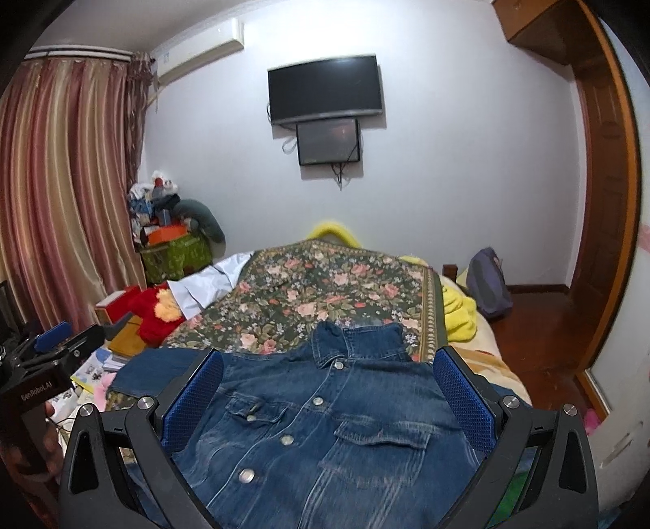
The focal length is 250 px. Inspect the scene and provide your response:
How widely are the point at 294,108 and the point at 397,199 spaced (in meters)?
0.944

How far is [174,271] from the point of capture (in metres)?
1.570

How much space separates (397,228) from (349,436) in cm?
154.0

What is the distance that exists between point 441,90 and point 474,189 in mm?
740

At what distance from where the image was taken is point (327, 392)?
0.413 meters

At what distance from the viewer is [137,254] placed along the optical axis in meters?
1.549

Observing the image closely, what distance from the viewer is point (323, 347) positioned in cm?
51.2

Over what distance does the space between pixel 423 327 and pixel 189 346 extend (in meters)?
0.596

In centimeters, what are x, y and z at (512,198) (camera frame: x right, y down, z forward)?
(136.1, -55.9, 140.3)

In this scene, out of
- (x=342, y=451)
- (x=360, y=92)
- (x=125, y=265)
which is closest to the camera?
(x=342, y=451)

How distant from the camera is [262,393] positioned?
1.447 ft

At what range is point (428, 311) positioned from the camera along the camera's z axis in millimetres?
619

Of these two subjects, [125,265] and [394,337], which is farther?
[125,265]

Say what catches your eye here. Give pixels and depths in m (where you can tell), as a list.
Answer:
- blue denim jacket (325, 431): 0.326 m
- television (325, 89): 1.310 m
- floral cover (325, 285)
- yellow blanket (454, 309): 0.617 m
- red plush toy (158, 313): 0.682 m
- white cloth (211, 280): 0.902 m

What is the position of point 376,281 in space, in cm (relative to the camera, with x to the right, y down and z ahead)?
(15.2, 2.3, 76.1)

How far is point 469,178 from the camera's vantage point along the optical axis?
1429mm

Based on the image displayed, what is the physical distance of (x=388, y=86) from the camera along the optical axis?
1.282 m

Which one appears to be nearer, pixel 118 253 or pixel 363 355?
pixel 363 355
